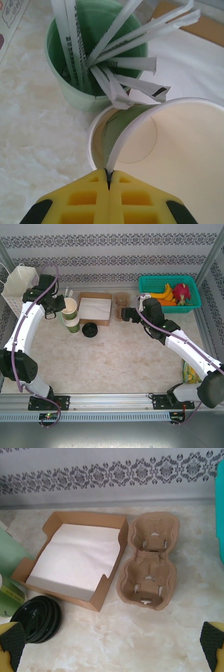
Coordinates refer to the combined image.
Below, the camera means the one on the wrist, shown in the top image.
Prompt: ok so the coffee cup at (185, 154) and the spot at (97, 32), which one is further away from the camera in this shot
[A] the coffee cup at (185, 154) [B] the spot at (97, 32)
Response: [B] the spot at (97, 32)

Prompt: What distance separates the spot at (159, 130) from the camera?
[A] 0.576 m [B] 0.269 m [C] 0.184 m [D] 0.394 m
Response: [C] 0.184 m

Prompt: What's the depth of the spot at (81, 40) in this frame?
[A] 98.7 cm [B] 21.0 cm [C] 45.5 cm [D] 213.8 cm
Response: [B] 21.0 cm

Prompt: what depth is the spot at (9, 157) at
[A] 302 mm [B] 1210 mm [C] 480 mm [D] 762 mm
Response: [A] 302 mm

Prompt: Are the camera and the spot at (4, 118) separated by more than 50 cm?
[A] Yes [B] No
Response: [B] No

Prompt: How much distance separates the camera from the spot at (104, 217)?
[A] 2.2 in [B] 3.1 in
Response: [A] 2.2 in

